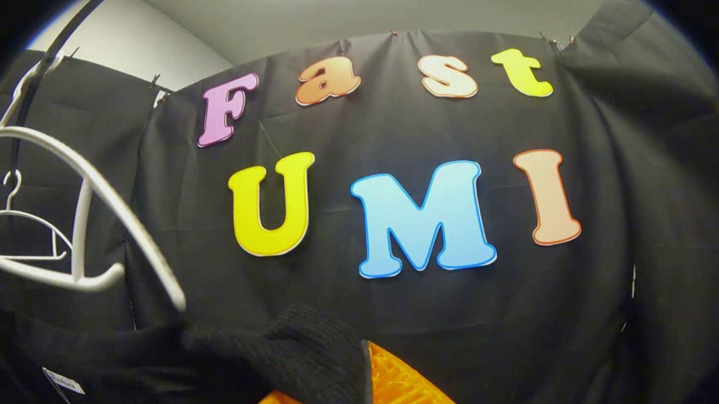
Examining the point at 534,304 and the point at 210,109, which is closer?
the point at 534,304

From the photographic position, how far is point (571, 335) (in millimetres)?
475

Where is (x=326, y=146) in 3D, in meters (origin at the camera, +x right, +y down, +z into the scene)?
(-0.092, -0.178, 0.737)

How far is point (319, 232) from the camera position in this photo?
2.184 feet

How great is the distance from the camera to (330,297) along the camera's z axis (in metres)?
0.61

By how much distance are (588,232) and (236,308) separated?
1004mm

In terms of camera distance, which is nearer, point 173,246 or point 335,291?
point 335,291

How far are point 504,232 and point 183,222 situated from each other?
0.93 meters

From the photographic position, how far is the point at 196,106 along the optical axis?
0.89 metres

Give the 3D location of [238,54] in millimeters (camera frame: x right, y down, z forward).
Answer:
(-1156, -1664, 2063)

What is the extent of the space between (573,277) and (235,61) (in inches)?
120.13

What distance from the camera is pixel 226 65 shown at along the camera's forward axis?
214.1 centimetres

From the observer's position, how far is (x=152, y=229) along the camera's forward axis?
729 millimetres

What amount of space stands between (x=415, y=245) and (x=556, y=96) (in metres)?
0.73

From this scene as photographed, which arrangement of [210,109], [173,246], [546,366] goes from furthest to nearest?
[210,109], [173,246], [546,366]

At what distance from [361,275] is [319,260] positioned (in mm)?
113

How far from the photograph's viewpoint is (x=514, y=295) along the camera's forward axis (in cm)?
53.5

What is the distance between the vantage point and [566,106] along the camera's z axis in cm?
62.9

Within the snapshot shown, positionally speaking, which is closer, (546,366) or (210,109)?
(546,366)

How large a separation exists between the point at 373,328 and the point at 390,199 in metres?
0.36

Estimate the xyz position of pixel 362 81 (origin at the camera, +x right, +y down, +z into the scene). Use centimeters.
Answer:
(0.9, -44.0, 78.8)

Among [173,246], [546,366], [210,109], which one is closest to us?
[546,366]

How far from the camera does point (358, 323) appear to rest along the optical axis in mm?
584
